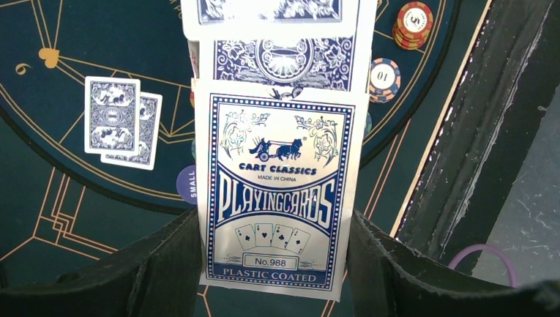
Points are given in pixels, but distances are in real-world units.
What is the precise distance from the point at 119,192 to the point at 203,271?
347 mm

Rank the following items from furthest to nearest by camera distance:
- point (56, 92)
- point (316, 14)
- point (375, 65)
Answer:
point (56, 92), point (375, 65), point (316, 14)

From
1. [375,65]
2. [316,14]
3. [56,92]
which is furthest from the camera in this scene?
[56,92]

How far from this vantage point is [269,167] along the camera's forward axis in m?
0.12

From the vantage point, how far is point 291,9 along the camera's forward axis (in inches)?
4.42

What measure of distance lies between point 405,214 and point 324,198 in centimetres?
29.9

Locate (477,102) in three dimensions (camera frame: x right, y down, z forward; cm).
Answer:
(24.0, -6.7, 37.0)

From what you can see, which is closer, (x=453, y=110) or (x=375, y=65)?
(x=375, y=65)

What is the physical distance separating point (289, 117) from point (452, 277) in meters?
0.07

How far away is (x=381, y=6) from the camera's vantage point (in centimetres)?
35.7

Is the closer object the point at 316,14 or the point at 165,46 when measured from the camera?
the point at 316,14

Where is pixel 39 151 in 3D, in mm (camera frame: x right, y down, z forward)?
(-281, -8, 375)

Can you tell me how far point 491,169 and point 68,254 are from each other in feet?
1.74

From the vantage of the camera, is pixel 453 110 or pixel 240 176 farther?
pixel 453 110

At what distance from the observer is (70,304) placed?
32mm

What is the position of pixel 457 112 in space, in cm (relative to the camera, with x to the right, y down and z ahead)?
(21.5, -5.6, 37.2)

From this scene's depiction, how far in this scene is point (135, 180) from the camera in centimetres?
37.7

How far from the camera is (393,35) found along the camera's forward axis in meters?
0.36

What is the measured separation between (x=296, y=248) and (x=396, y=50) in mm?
334

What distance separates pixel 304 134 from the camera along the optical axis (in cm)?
12.0

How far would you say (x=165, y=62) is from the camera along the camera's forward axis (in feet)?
1.19

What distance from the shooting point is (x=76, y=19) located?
1.182ft

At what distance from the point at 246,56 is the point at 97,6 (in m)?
0.34
